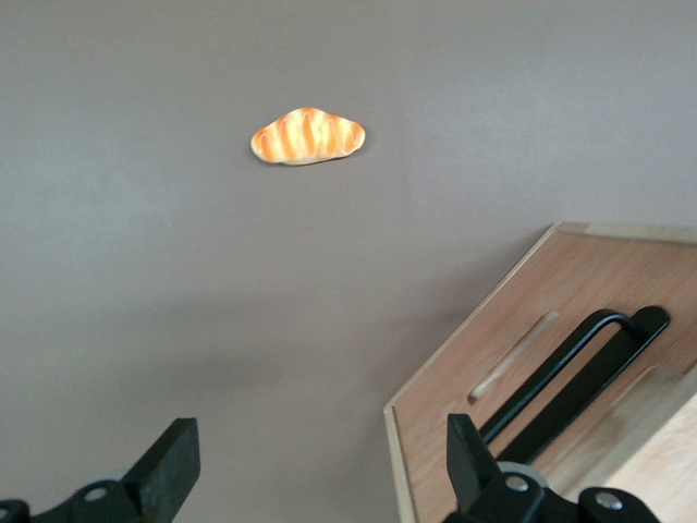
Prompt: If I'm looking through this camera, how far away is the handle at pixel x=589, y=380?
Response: approx. 29.8cm

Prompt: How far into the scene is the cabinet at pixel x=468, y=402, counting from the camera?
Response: approx. 41.0cm

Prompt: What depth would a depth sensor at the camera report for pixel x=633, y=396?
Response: approx. 26.6cm

